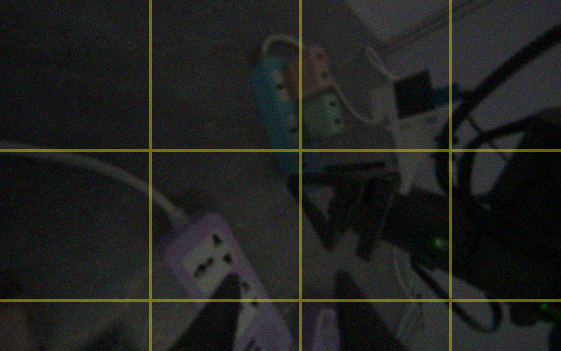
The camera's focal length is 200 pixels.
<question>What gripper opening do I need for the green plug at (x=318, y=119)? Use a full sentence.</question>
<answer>For the green plug at (x=318, y=119), the width is 5.0 centimeters.</answer>
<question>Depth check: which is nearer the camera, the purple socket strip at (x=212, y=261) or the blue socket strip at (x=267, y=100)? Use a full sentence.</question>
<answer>Of the two, the purple socket strip at (x=212, y=261) and the blue socket strip at (x=267, y=100), the one nearest the camera is the purple socket strip.</answer>
